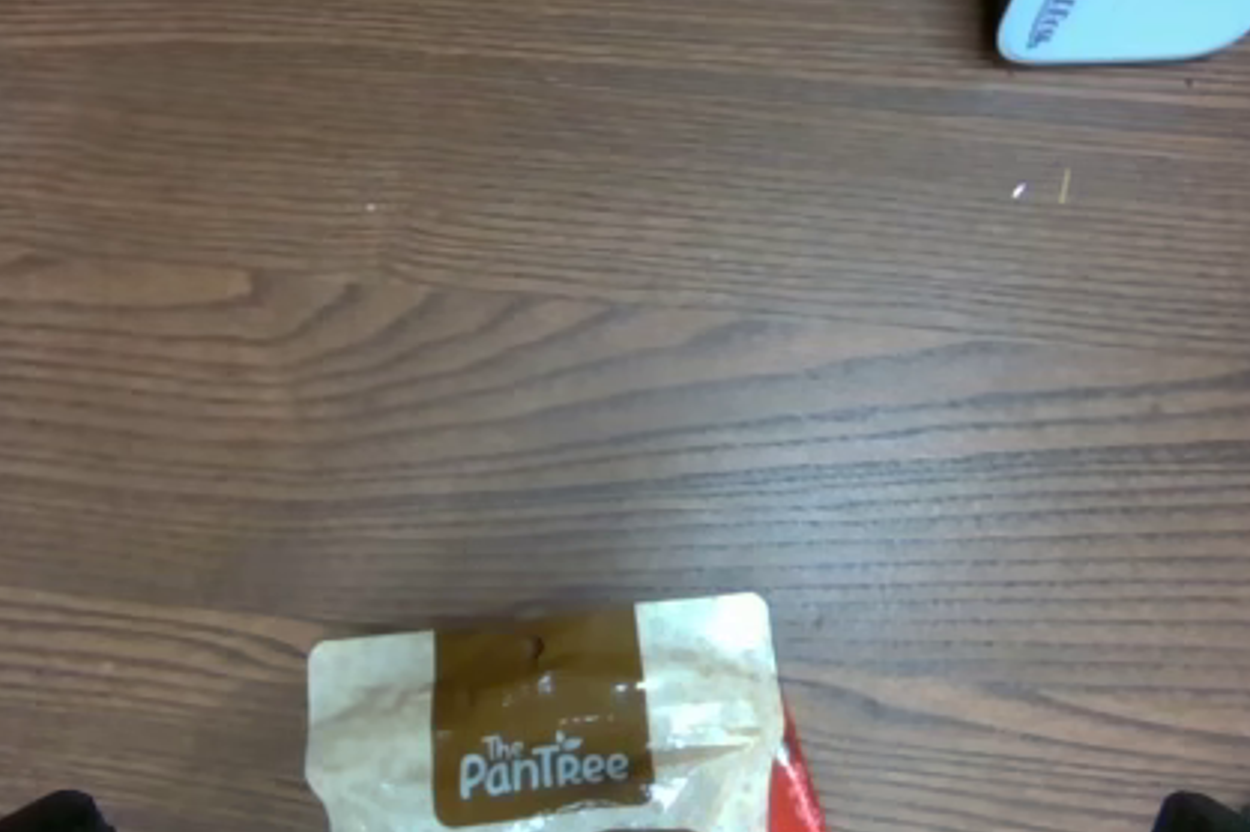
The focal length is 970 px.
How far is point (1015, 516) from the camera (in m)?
0.336
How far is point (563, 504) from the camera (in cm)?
34.0
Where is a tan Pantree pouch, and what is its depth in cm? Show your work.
Pixel: (539, 755)
Edges: (330, 818), (764, 818)
Size in the image = 764 - 330 = 434 px
Actual size ≈ 14.2 cm
Depth = focal length · actual size / size in the image = 970 · 14.2 / 434 = 31.7 cm
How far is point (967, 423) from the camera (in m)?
0.340
